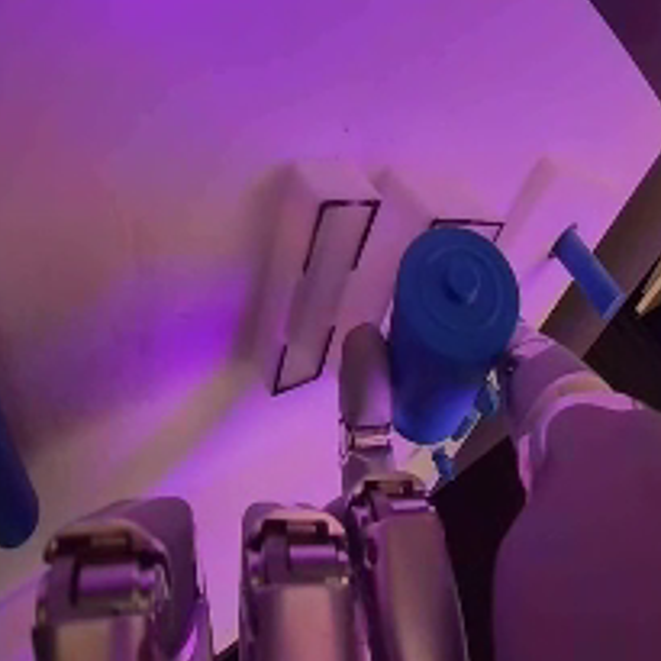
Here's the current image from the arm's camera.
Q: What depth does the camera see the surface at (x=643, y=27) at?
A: 14.2cm
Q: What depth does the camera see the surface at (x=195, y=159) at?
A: 8.8cm
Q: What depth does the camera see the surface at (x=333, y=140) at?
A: 10.5cm
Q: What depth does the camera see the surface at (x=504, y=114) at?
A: 13.3cm
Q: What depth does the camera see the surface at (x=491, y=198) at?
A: 16.1cm
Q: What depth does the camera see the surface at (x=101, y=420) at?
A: 11.0cm
